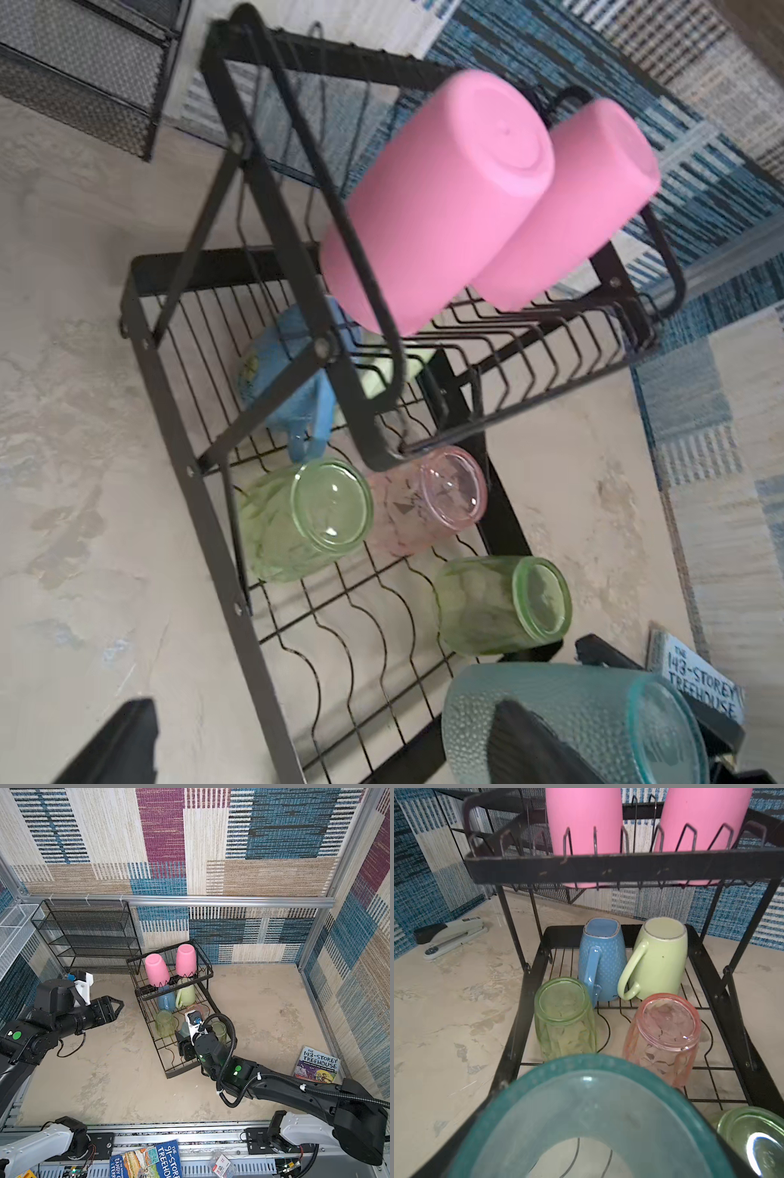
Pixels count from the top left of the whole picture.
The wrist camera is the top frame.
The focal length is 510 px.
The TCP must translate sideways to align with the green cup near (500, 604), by 0.14 metres right.
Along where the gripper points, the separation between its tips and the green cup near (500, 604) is 0.25 metres.
